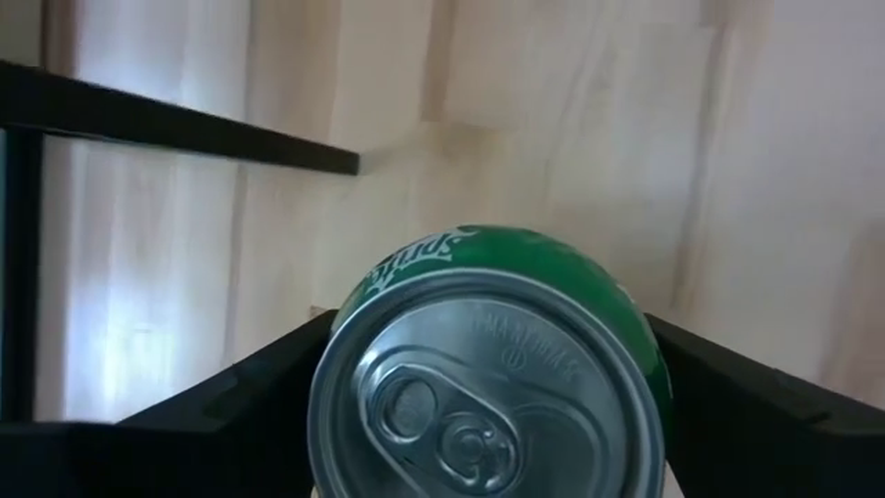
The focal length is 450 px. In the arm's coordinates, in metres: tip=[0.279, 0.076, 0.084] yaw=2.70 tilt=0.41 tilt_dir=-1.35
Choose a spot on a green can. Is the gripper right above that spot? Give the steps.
Green can: pixel (491, 374)
Where the gripper would land: (487, 331)
Error right in the picture ≈ 0.007 m
Error up in the picture ≈ 0.000 m
Picture right, in the arm's axes = (cos(yaw), sin(yaw)) = (cos(2.70), sin(2.70)) = (-0.904, 0.427)
Picture up, in the arm's axes = (-sin(yaw), cos(yaw)) = (-0.427, -0.904)
Move = error right × picture right + error up × picture up = 0.007 × (-0.904, 0.427) + 0.000 × (-0.427, -0.904) = (-0.006, 0.003) m
New position = tip + move = (0.279, 0.076) + (-0.006, 0.003) = (0.273, 0.079) m
Distance to move = √((-0.006)² + 0.003²) = 0.007 m
Lined up (within 0.02 m)? 0.007 < 0.02, so yes
